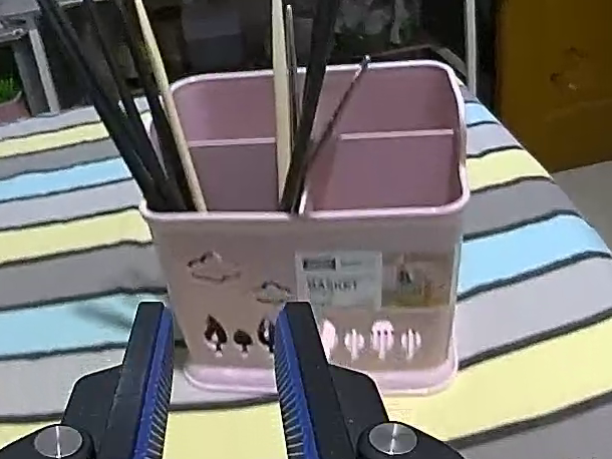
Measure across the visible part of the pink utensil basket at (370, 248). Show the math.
True size ≈ 13.6 cm
Edge pixels: (150, 228), (462, 226)
Size in the image = √((462 − 150)² + (228 − 226)²) = 312 px
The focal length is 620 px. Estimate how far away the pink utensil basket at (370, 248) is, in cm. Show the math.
Depth = focal length × true size / size in the image = 620 × 13.6 / 312 = 27.0 cm
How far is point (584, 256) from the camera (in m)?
0.336
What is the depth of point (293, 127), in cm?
28.5
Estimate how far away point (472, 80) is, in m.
1.406
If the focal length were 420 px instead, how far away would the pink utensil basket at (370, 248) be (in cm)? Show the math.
Depth = focal length × true size / size in the image = 420 × 13.6 / 312 = 18.3 cm
